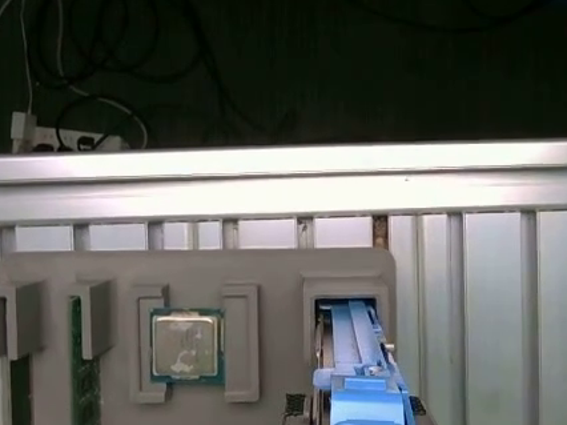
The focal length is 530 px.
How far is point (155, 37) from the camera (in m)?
1.106
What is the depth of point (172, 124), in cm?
110.8
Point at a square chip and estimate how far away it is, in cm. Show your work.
Position in the image: (187, 335)
Edge pixels: (185, 310), (187, 380)
Apparent span = √((187 − 185)² + (380 − 310)²) = 70 px
True span ≈ 3.6 cm
Distance from the camera = focal length × true span ÷ apparent span = 530 × 3.6 ÷ 70 = 27.3 cm
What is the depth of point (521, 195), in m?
0.282
